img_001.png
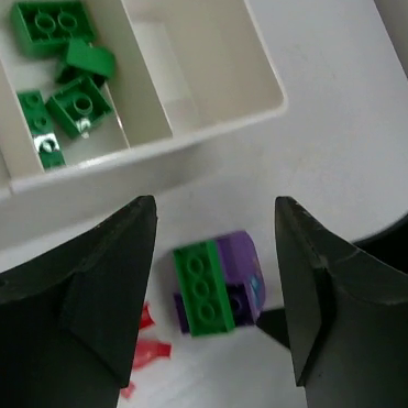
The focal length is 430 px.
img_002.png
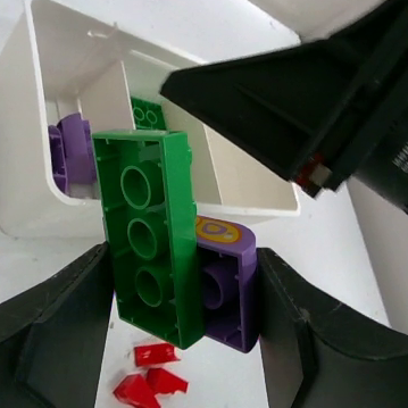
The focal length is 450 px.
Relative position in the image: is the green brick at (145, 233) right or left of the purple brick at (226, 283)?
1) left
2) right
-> 1
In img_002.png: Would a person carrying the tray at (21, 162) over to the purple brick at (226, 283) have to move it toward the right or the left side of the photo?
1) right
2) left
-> 1
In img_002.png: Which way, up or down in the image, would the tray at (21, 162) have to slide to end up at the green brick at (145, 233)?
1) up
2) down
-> 2
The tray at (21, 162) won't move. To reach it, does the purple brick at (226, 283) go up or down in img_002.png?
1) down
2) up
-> 2
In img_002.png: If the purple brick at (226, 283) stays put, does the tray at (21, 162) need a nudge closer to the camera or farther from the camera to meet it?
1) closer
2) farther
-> 1
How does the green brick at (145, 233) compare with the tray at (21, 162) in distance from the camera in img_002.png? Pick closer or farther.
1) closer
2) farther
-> 1
